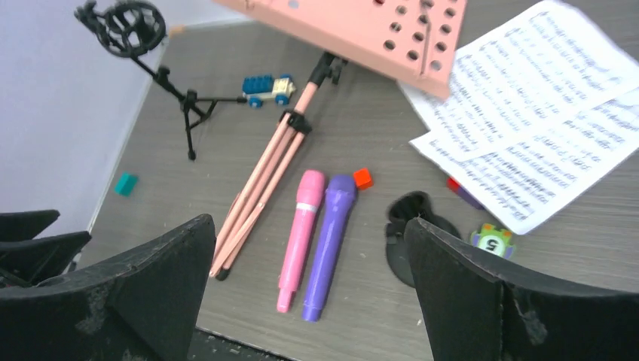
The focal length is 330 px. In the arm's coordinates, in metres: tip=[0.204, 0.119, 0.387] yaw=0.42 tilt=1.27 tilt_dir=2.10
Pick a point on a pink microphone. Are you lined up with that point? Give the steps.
Pink microphone: pixel (311, 183)
Where the gripper would land if lowered straight down: (400, 285)
Error right in the picture ~ -0.123 m
Error up in the picture ~ 0.162 m
Picture right, in the arm's axes = (cos(yaw), sin(yaw)) = (cos(0.42), sin(0.42)) = (0.913, 0.408)
Picture up, in the arm's axes = (-sin(yaw), cos(yaw)) = (-0.408, 0.913)
Move = error right * picture right + error up * picture up = -0.123 * (0.913, 0.408) + 0.162 * (-0.408, 0.913) = (-0.178, 0.098) m
Target = tip + move = (0.204, 0.119) + (-0.178, 0.098) = (0.026, 0.217) m
Length of the move = sqrt((-0.178)**2 + 0.098**2) = 0.203 m
Lined up (within 0.02 m)? 0.203 >= 0.02, so no
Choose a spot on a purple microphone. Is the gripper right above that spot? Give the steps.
Purple microphone: pixel (340, 191)
Where the gripper would land if lowered straight down: (400, 285)
Error right in the picture ~ -0.076 m
Error up in the picture ~ 0.142 m
Picture right, in the arm's axes = (cos(yaw), sin(yaw)) = (cos(0.42), sin(0.42)) = (0.913, 0.408)
Picture up, in the arm's axes = (-sin(yaw), cos(yaw)) = (-0.408, 0.913)
Move = error right * picture right + error up * picture up = -0.076 * (0.913, 0.408) + 0.142 * (-0.408, 0.913) = (-0.127, 0.099) m
Target = tip + move = (0.204, 0.119) + (-0.127, 0.099) = (0.077, 0.218) m
Length of the move = sqrt((-0.127)**2 + 0.099**2) = 0.161 m
Lined up (within 0.02 m)? 0.161 >= 0.02, so no
